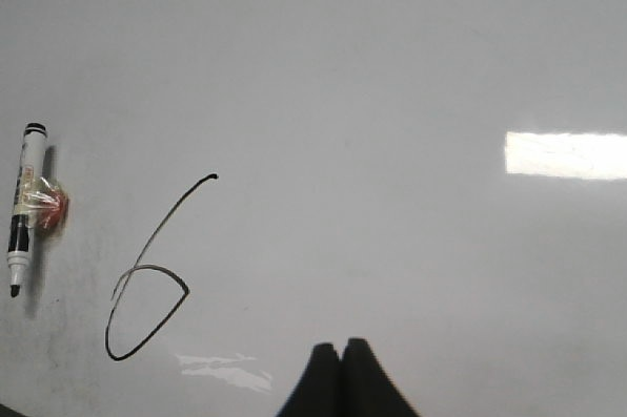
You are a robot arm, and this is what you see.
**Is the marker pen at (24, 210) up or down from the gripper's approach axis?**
down

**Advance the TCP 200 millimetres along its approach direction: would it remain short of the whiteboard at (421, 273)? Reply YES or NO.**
NO

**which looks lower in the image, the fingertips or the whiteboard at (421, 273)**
the fingertips

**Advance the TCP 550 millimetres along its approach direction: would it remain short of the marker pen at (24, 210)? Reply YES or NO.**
NO

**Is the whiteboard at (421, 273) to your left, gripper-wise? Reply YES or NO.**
NO

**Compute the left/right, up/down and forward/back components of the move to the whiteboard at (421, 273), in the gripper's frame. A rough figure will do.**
4 centimetres right, 3 centimetres down and 13 centimetres forward

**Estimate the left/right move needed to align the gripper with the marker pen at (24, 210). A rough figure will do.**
22 centimetres left

